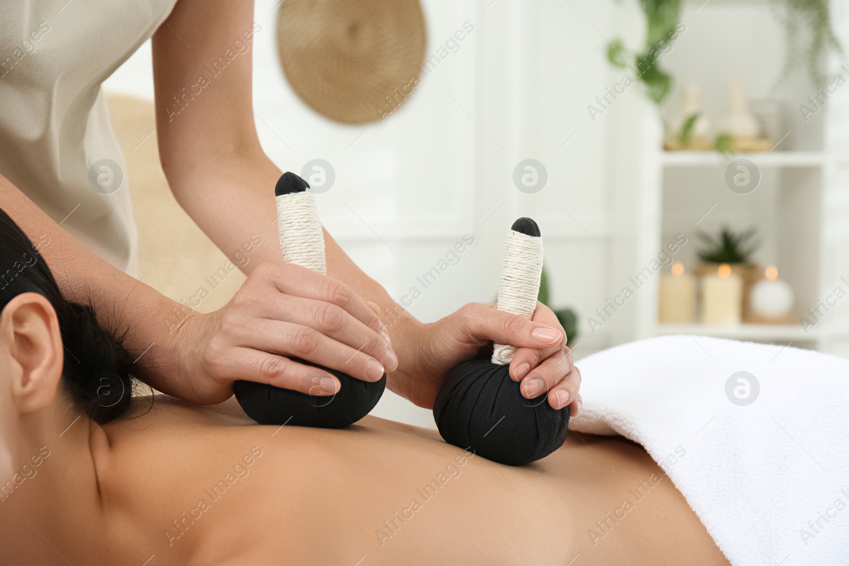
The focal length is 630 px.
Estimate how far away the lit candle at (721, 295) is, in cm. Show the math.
Edge pixels: (722, 263), (722, 325)
Physical span ~ 21.4 cm
Span in pixels = 325 - 263 = 62 px
Depth = focal length * physical span / span in pixels = 630 * 21.4 / 62 = 217.5 cm
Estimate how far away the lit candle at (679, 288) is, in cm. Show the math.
Edge pixels: (678, 261), (677, 323)
Physical span ~ 21.8 cm
Span in pixels = sqrt((678 - 677)**2 + (323 - 261)**2) = 62 px
Depth = focal length * physical span / span in pixels = 630 * 21.8 / 62 = 221.5 cm
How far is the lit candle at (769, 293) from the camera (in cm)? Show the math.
Edge pixels: (772, 266), (772, 320)
Physical span ~ 18.9 cm
Span in pixels = 320 - 266 = 54 px
Depth = focal length * physical span / span in pixels = 630 * 18.9 / 54 = 220.5 cm
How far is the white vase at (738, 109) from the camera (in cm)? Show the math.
Edge pixels: (737, 80), (737, 138)
Physical span ~ 19.8 cm
Span in pixels = 138 - 80 = 58 px
Depth = focal length * physical span / span in pixels = 630 * 19.8 / 58 = 215.1 cm
